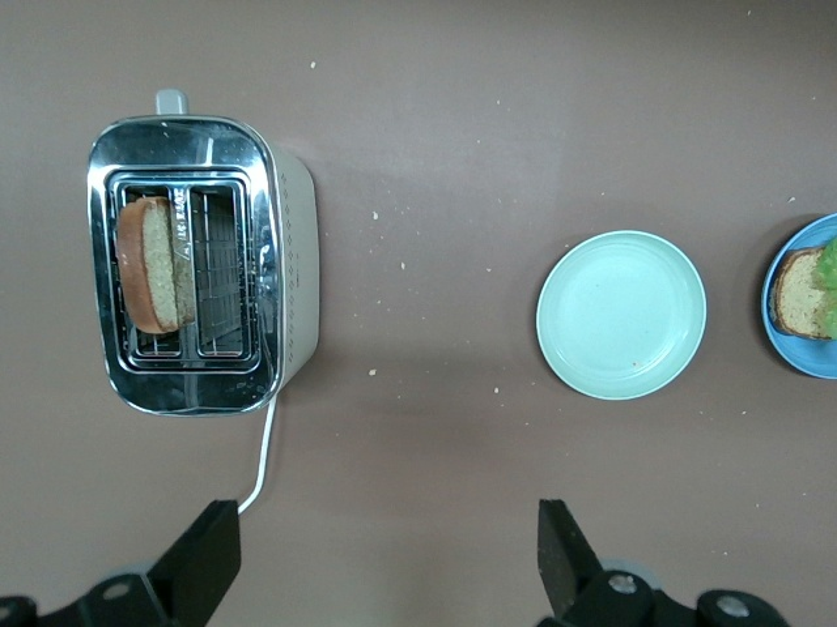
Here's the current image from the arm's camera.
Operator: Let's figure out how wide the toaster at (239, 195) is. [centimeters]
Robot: 20.6
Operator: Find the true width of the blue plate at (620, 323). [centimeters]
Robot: 19.7
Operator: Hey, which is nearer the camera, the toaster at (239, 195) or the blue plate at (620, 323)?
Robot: toaster
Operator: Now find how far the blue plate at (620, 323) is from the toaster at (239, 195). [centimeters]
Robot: 44.1
